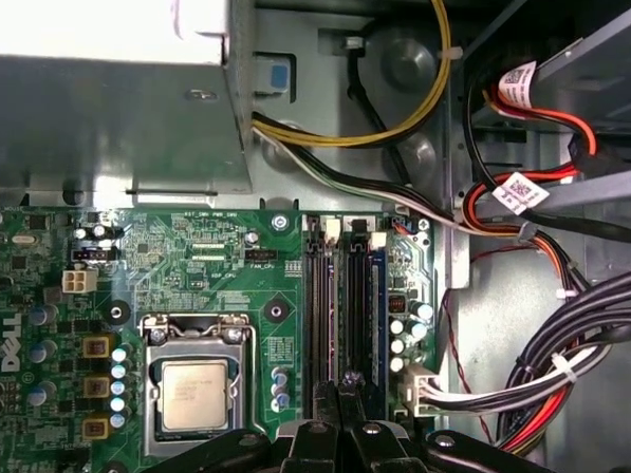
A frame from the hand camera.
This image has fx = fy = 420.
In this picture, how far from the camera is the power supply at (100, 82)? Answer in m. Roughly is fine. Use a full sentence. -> The power supply at (100, 82) appears at a camera distance of 0.07 m.
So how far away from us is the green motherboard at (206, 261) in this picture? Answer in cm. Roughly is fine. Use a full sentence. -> The green motherboard at (206, 261) is at a depth of 20 cm.
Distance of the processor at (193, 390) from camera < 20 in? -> yes
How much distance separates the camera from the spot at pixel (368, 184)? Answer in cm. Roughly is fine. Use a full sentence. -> The camera is separated from the spot at pixel (368, 184) by 21 cm.
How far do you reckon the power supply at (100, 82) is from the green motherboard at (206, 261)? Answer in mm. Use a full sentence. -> The direct distance between the power supply at (100, 82) and the green motherboard at (206, 261) works out to 136 mm.
